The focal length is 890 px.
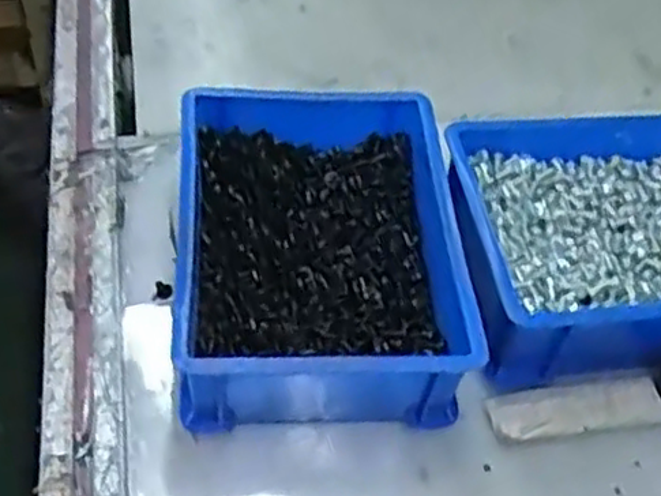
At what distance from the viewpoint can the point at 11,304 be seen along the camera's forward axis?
1348 mm

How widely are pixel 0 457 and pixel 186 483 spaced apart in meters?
0.991

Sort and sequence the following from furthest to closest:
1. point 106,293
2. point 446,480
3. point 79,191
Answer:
point 79,191
point 106,293
point 446,480

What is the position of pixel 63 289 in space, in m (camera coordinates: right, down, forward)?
(-0.148, 0.023, 0.490)

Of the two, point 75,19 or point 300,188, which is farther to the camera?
point 75,19

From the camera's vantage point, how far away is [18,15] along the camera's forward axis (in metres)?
1.202

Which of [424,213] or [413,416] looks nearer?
[413,416]

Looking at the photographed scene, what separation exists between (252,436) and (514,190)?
0.674 ft

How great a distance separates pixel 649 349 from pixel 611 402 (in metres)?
0.035

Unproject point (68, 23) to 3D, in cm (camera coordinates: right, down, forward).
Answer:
(-18.7, -16.0, 63.3)

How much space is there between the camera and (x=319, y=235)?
505 millimetres

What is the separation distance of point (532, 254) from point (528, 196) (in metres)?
0.041

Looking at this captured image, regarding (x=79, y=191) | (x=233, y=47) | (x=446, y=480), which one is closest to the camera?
(x=446, y=480)

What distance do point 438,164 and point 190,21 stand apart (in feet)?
0.849

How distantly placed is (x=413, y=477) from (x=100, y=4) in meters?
0.423

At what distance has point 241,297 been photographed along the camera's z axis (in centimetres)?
46.5

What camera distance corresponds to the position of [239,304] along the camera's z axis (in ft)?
1.509

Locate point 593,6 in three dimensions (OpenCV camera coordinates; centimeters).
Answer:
(20.2, -18.6, 68.4)

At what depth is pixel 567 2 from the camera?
681mm

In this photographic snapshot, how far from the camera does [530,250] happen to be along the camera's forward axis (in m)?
0.490

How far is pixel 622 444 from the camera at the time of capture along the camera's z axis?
1.505 feet

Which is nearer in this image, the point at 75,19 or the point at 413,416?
the point at 413,416

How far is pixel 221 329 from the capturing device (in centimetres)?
44.6
